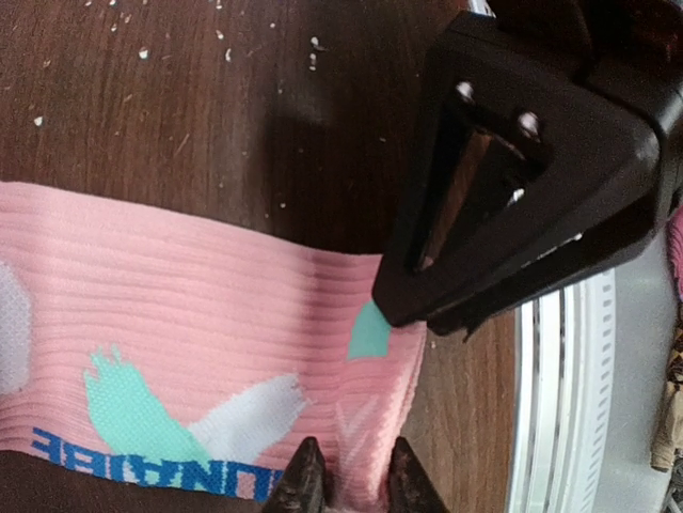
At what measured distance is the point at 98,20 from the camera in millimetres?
85

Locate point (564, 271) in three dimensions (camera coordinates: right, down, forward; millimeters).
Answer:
(62, 1, 92)

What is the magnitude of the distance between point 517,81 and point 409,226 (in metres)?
0.047

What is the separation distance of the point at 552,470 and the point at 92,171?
11.35 inches

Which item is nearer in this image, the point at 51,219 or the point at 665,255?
the point at 51,219

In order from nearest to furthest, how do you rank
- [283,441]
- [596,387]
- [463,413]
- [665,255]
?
[283,441], [463,413], [596,387], [665,255]

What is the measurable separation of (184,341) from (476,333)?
0.397ft

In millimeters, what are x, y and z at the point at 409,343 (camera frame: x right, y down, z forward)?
(16, 21, 95)

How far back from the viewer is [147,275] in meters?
0.093

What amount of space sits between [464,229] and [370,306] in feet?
0.137

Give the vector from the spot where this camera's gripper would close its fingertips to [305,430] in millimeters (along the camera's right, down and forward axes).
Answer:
(-15, -1, 13)

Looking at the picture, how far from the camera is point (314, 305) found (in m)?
0.113

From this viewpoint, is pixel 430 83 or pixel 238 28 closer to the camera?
pixel 430 83

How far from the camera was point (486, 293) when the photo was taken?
10.6cm

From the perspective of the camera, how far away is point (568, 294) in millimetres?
193

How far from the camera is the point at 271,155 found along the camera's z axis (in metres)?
0.115

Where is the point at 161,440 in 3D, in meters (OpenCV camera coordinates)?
(-0.057, 0.052, 0.090)

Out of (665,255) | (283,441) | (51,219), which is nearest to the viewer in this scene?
(51,219)

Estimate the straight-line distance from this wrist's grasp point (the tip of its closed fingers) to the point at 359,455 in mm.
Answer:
17

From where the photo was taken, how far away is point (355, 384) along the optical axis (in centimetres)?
9.6

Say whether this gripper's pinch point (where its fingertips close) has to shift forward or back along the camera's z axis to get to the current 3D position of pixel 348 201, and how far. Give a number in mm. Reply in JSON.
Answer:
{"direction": "forward", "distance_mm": 34}

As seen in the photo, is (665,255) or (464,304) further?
(665,255)

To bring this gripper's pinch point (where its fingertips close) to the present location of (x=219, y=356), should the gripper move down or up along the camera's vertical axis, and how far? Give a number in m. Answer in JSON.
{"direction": "up", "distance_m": 0.026}

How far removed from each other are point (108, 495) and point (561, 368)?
0.235m

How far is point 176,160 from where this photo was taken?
100 millimetres

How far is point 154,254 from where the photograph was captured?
9.4 cm

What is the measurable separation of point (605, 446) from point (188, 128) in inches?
14.00
